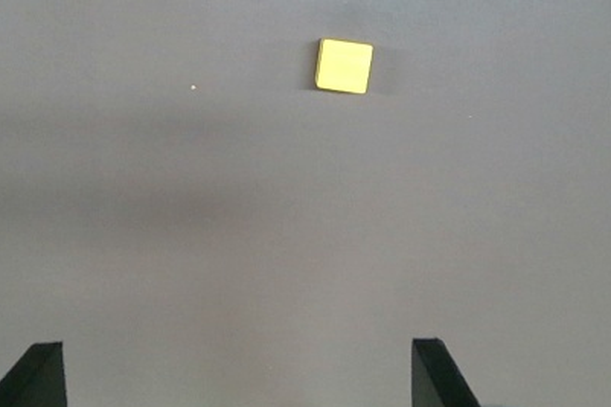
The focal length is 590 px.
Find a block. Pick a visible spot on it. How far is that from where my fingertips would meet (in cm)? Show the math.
Where the fingertips would meet: pixel (239, 351), depth ≈ 16.4 cm
Block: pixel (345, 66), depth ≈ 59.3 cm
Ahead = object depth - fingertip depth = 59.3 - 16.4 = 42.9 cm
Right of the fingertips ≈ 7.8 cm
Down from the fingertips ≈ -13.0 cm
Straight-line distance = √(ahead² + right² + down²) = √(42.9² + 7.8² + (-13.0)²) = 45.5 cm
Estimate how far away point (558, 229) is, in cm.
66.9
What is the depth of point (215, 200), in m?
0.674
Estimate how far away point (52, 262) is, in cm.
69.4
